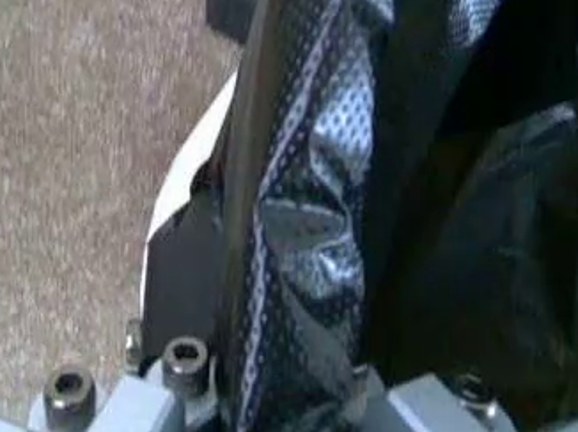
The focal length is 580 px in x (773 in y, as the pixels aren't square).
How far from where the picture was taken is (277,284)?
81 mm

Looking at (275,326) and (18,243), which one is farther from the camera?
(18,243)

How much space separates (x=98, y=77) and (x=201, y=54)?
0.069 m

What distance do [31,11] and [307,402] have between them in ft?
0.953

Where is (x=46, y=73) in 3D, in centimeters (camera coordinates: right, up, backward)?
(-13.8, 6.2, -31.0)

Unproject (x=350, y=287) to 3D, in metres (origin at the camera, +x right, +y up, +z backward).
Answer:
(0.008, -0.008, -0.085)

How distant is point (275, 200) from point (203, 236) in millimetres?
40

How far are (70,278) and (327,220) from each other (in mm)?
260

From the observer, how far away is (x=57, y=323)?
0.302 meters

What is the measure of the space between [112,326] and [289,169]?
0.264m

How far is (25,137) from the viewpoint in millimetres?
301

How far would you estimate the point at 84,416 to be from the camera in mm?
87

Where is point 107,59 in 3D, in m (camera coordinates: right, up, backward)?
(-0.109, 0.071, -0.330)

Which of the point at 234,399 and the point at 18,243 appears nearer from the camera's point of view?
the point at 234,399

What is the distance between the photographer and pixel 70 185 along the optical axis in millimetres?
312

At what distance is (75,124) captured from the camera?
12.47 inches

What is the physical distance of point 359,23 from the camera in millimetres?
82

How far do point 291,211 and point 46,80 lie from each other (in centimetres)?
27.2

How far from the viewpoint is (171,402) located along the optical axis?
0.080 metres

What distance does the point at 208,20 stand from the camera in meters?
0.367
